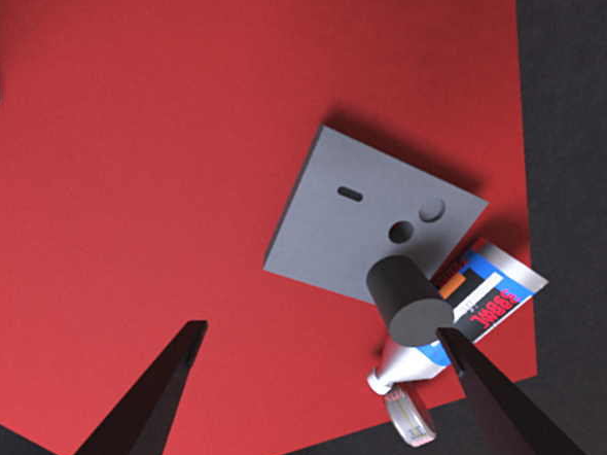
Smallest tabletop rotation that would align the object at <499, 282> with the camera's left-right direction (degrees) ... 58°
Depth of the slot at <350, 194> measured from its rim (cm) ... 1.1 centimetres
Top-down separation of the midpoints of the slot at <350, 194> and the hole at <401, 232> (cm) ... 6.6 centimetres
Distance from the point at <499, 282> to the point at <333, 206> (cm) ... 17.4 centimetres
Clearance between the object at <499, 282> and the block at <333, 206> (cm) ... 1.0 centimetres
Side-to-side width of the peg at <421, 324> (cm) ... 5.5 centimetres
